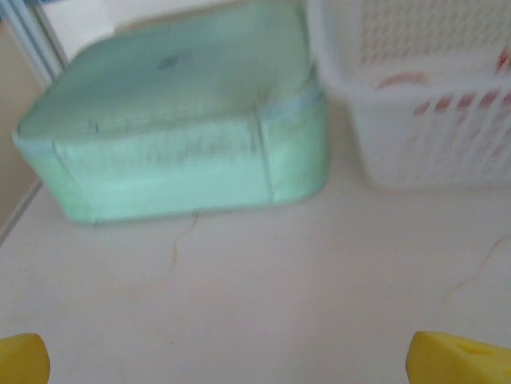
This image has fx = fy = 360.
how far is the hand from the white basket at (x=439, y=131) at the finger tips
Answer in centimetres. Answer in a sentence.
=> The separation between the fingertips and the white basket measures 18.7 cm.
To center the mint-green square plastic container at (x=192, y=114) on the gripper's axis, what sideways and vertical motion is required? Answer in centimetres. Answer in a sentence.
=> Aligning the claw with the mint-green square plastic container at (x=192, y=114) in the gripper frame takes 2.2 cm left and 2.9 cm up.
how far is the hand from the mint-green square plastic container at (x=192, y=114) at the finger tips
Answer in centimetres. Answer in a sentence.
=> The separation between the fingertips and the mint-green square plastic container measures 18.9 cm.
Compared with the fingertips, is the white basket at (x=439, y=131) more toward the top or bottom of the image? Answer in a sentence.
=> The white basket at (x=439, y=131) is nearer the top of the image than the fingertips.
